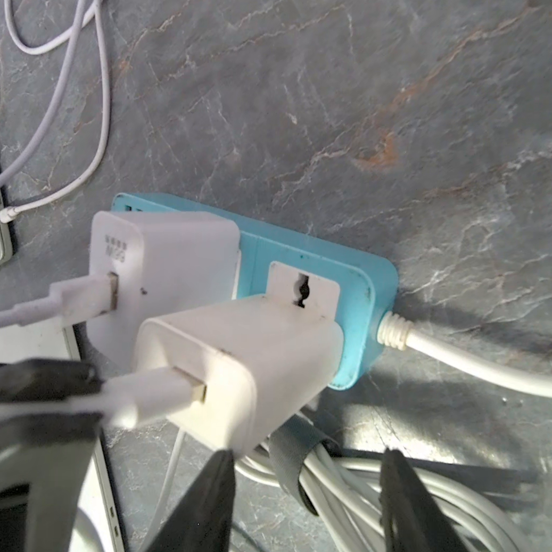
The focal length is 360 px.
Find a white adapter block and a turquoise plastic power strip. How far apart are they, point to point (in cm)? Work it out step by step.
White adapter block: at (256, 346), depth: about 10.2 cm
Turquoise plastic power strip: at (362, 272), depth: about 13.2 cm
Gap across the image: about 4.0 cm
Depth gap = 13.2 - 10.2 = 3.0 cm
Distance = sqrt(gap across the image^2 + depth gap^2) = sqrt(4.0^2 + 3.0^2) = 5.0 cm
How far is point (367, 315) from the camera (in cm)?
13.2
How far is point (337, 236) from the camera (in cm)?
16.9
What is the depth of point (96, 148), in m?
0.249
